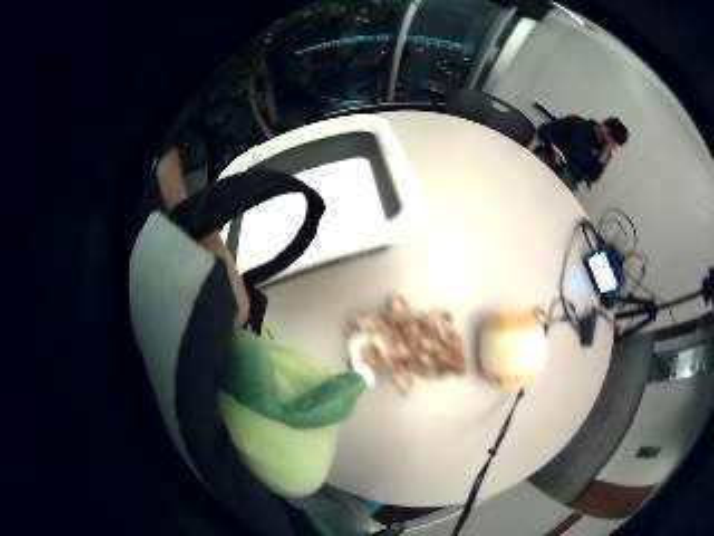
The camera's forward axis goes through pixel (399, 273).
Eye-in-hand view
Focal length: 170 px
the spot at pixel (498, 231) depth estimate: 29 cm
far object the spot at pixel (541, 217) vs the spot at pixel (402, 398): the spot at pixel (541, 217)
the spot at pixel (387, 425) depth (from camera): 20 cm
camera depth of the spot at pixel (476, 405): 21 cm
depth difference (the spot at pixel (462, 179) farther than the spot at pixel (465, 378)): 9 cm
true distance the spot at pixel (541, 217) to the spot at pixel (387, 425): 54 cm
